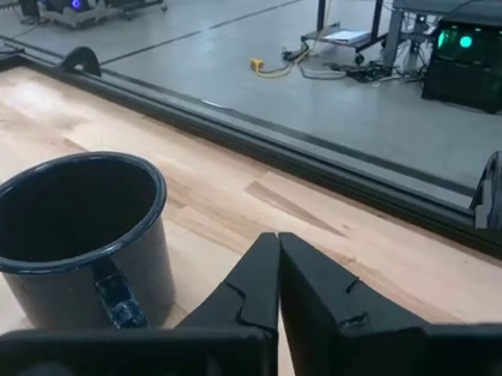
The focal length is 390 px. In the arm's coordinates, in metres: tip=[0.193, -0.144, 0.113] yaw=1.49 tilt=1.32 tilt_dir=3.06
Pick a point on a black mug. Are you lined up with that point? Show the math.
Black mug: pixel (65, 229)
Going straight down, the gripper lands: below the picture
Offset right in the picture ≈ -0.127 m
Offset up in the picture ≈ 0.113 m
Picture right, in the arm's axes = (cos(yaw), sin(yaw)) = (cos(1.49), sin(1.49)) = (0.081, 0.997)
Picture up, in the arm's axes = (-sin(yaw), cos(yaw)) = (-0.997, 0.081)
Move = offset right × picture right + offset up × picture up = -0.127 × (0.081, 0.997) + 0.113 × (-0.997, 0.081) = (-0.123, -0.117) m
New position = tip + move = (0.193, -0.144) + (-0.123, -0.117) = (0.070, -0.261) m
Length of the move = √((-0.123)² + (-0.117)²) = 0.170 m
Lined up (within 0.02 m)? 0.170 ≥ 0.02, so no
